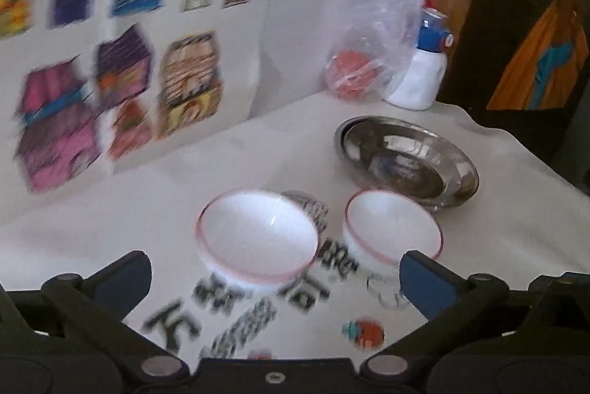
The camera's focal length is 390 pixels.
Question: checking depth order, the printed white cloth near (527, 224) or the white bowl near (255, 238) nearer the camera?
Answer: The white bowl, by the look of it.

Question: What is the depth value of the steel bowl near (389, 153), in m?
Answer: About 0.440 m from the camera.

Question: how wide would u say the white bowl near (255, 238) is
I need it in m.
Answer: Around 0.088 m across.

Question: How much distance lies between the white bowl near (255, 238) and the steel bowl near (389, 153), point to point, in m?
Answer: Roughly 0.220 m in a straight line.

